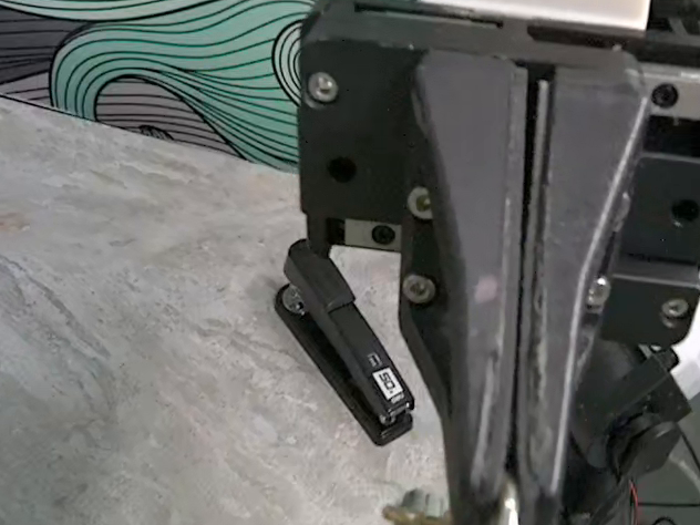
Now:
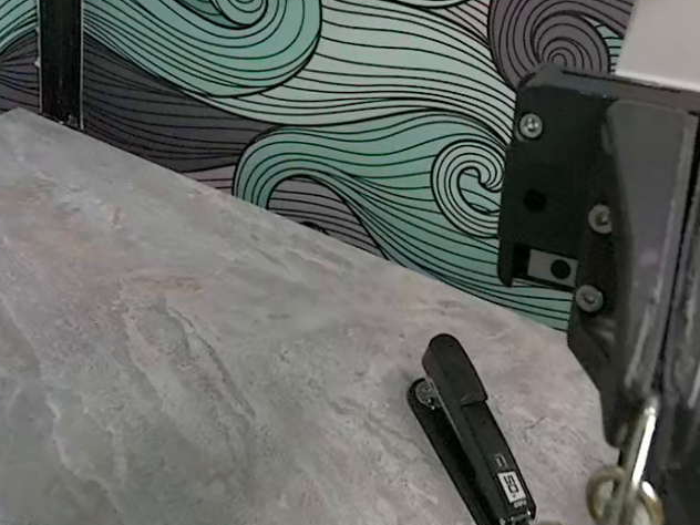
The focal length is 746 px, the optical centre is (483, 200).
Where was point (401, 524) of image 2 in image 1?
[281, 438]
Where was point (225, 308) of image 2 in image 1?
[59, 242]
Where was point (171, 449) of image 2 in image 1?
[18, 409]
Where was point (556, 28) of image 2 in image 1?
out of view
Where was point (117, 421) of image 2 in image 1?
out of view
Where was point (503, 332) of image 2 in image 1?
hidden
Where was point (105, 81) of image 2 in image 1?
out of view
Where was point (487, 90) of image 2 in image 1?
out of view
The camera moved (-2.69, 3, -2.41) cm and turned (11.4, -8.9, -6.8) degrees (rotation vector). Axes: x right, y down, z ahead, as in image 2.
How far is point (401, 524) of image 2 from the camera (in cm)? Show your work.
Match in image 1: (281, 438)
Lens distortion: small, but non-square pixels can throw off triangulation
Depth ≈ 50.6 cm
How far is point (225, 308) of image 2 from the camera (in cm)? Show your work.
Match in image 1: (59, 242)
Lens distortion: small
Corrected for the turn = (59, 242) rotated by (-11.4, 8.9, 6.8) degrees = (183, 344)
Disparity in x = 183 - 225 = -42 px
Pixels from centre = 183 - 483 = -300 px
Depth = (focal length * move right - pixels from centre * move ahead) / disparity = (746 * (-2.69) - (-300) * (-2.41)) / (-42) = (-2006.74 - 723) / (-42) = -2729.74 / (-42) = 65.0 cm
